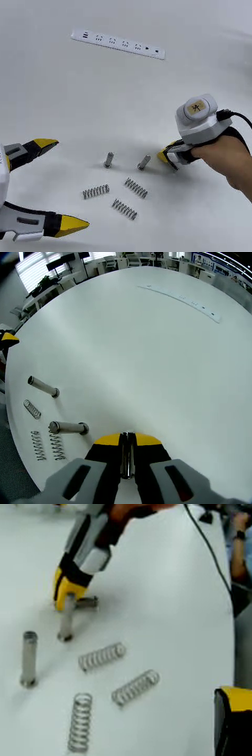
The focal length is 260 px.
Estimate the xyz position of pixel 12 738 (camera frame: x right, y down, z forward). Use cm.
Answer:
(-8.4, 9.2, 18.3)

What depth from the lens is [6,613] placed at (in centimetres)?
30.2

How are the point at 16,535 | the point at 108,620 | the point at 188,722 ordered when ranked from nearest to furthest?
the point at 188,722 < the point at 108,620 < the point at 16,535

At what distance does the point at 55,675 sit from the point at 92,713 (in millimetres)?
55

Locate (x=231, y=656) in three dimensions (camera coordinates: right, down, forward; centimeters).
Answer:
(15.0, 4.2, 34.5)

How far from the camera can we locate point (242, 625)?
413 millimetres

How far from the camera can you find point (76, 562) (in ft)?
0.95

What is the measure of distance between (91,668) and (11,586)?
0.611ft

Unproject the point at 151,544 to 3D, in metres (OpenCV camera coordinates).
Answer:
(0.071, -0.218, 0.655)

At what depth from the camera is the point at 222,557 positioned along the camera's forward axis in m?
0.72

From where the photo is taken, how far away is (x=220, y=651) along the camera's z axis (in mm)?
348

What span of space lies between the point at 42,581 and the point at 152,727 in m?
0.27

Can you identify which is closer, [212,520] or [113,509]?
[113,509]

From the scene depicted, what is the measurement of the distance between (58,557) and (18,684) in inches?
12.14

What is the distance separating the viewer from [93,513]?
0.26m

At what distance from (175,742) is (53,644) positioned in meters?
0.17

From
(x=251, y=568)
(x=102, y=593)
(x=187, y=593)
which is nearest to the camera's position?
(x=102, y=593)

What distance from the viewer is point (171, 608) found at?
1.350 ft

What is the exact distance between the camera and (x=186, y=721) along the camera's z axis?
0.24 m

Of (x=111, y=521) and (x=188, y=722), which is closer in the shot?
(x=188, y=722)

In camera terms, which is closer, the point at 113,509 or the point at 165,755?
the point at 165,755

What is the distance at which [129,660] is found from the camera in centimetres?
29.7

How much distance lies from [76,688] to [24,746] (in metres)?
0.08
